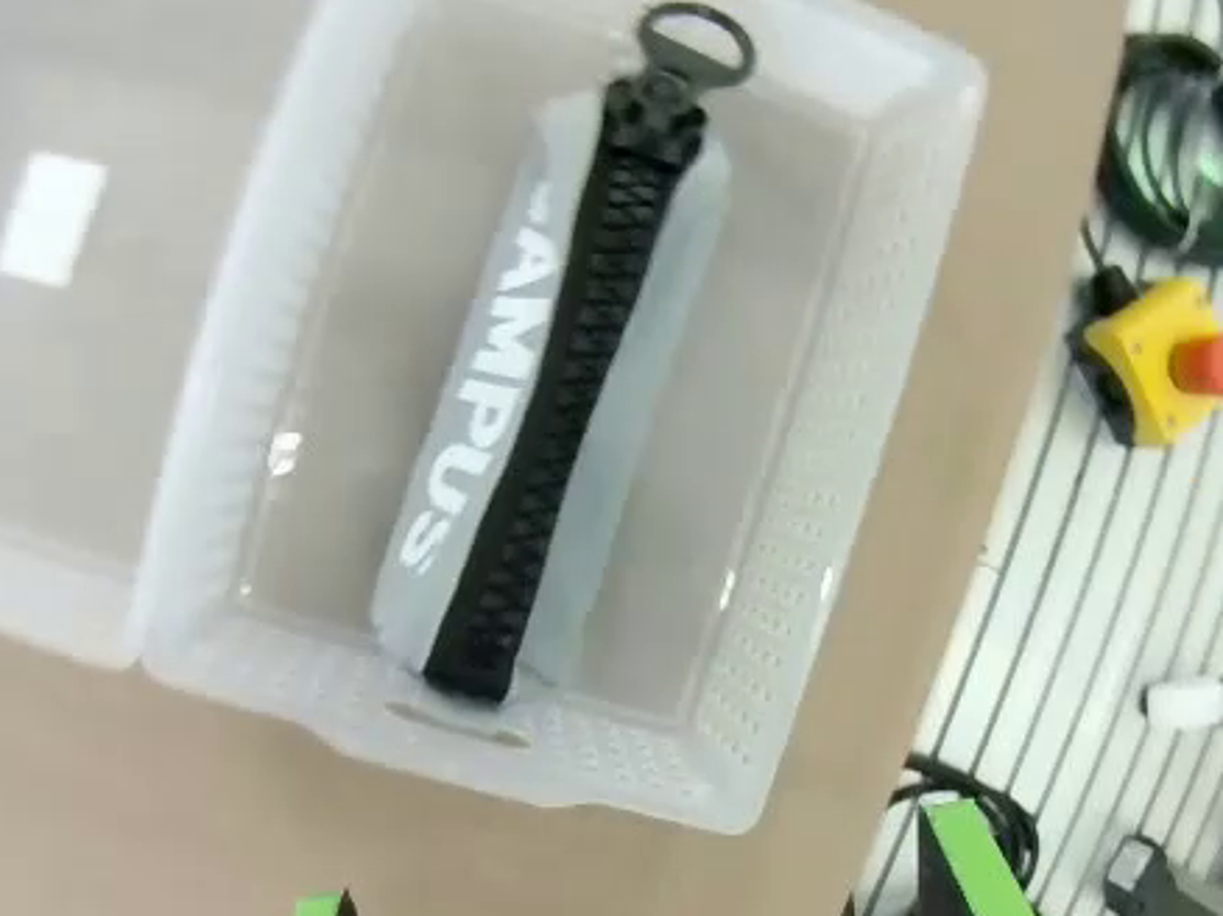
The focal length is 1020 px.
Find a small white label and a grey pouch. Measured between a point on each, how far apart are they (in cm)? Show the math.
Small white label: at (60, 191), depth ≈ 33.5 cm
Grey pouch: at (598, 258), depth ≈ 28.1 cm
Offset in the image plane ≈ 22.0 cm
Depth offset = 33.5 − 28.1 = 5.4 cm
Distance = √(offset in the image plane² + depth offset²) = √(22.0² + 5.4²) = 22.7 cm
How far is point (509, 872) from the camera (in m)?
0.407
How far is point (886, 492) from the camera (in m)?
0.407
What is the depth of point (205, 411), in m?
0.292
